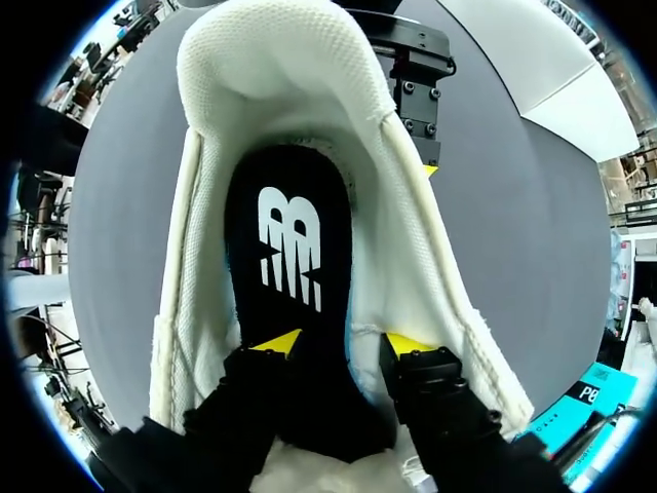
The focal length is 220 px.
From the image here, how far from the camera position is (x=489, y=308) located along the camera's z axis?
0.451 feet

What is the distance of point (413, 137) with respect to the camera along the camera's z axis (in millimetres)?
85

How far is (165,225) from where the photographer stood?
0.13 metres

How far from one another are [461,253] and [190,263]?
15.4 centimetres

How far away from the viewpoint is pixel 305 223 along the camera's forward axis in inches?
3.76

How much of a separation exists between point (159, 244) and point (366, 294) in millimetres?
163

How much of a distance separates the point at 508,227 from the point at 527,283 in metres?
0.06

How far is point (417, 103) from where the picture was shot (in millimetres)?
80

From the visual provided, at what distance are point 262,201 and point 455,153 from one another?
142 mm

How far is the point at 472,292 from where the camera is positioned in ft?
0.45

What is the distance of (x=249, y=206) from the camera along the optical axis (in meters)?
0.09

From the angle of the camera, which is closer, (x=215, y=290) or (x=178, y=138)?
(x=215, y=290)

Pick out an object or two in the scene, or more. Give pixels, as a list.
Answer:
- shoe [267,62]
- black insole [293,248]

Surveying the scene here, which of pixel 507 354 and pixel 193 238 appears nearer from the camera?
pixel 193 238

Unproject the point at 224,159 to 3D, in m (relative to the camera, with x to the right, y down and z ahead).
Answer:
(-0.042, -0.033, 0.063)

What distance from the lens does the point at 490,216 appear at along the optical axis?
138 mm

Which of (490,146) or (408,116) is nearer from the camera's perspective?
(408,116)

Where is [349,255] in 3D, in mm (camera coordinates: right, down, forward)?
(3, 1, 102)
